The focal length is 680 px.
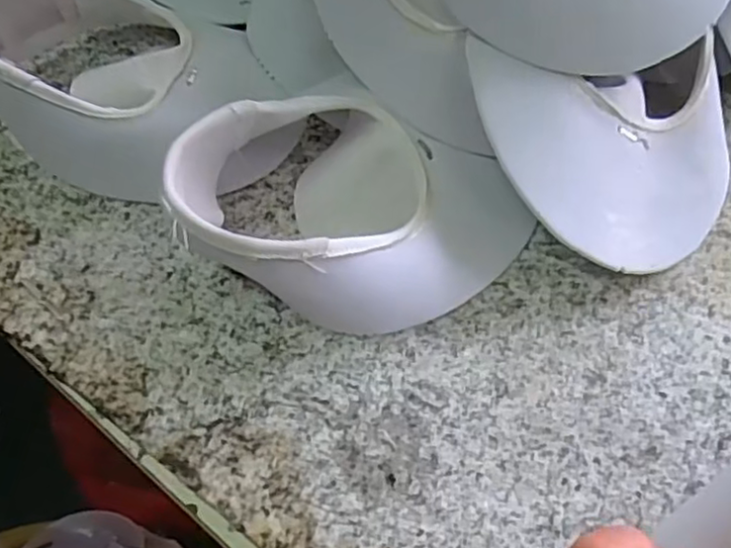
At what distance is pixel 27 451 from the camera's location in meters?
1.083

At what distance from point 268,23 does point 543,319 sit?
19.3 cm

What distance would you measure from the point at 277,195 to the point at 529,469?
0.163 m

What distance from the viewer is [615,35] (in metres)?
0.263

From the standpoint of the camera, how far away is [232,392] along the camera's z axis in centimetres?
27.0

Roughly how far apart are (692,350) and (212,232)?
0.630 feet

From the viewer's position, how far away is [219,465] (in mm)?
257

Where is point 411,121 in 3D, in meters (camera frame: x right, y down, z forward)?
(0.020, -0.067, 0.296)

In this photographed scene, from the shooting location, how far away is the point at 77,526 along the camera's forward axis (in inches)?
26.27

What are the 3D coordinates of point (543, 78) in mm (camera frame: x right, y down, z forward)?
(71, -78, 271)

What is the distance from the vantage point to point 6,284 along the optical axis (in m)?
0.298

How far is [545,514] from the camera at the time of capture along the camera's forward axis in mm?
243

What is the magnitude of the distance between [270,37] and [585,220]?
17.6 centimetres

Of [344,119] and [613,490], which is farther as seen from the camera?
[344,119]

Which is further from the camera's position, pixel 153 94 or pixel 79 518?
pixel 79 518

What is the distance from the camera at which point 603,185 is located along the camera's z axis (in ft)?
0.894

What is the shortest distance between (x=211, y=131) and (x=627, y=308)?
0.183 metres

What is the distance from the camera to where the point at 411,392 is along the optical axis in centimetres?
26.7

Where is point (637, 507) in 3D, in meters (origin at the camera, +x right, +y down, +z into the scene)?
(0.097, 0.084, 0.242)

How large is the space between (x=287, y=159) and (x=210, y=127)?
0.208ft

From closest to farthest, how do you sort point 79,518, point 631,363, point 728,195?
1. point 631,363
2. point 728,195
3. point 79,518

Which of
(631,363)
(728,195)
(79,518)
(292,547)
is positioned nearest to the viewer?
(292,547)
